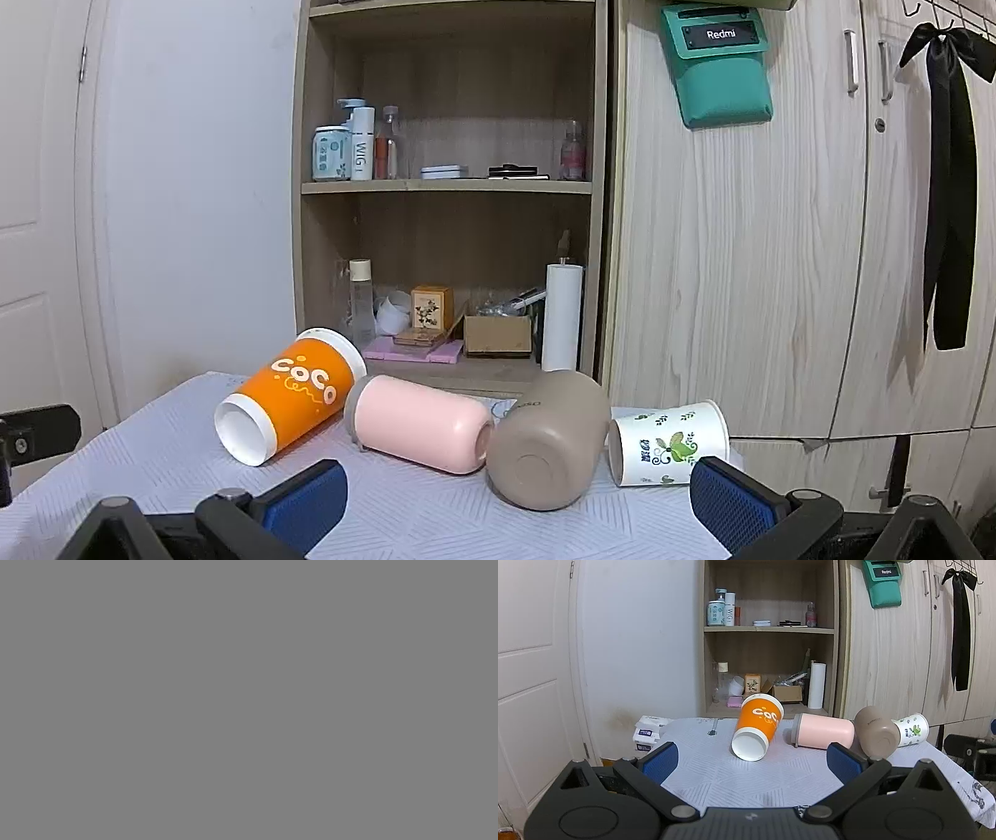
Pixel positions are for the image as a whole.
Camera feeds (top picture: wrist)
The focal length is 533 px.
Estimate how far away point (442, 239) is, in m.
1.047
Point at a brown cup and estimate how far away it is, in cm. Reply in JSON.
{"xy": [549, 449], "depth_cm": 33.2}
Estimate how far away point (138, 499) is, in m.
0.306
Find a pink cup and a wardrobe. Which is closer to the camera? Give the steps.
Pink cup: pixel (419, 424), depth ≈ 39.0 cm
Wardrobe: pixel (846, 206), depth ≈ 65.0 cm
Depths: 39.0 < 65.0
Answer: pink cup
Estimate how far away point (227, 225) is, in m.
1.149
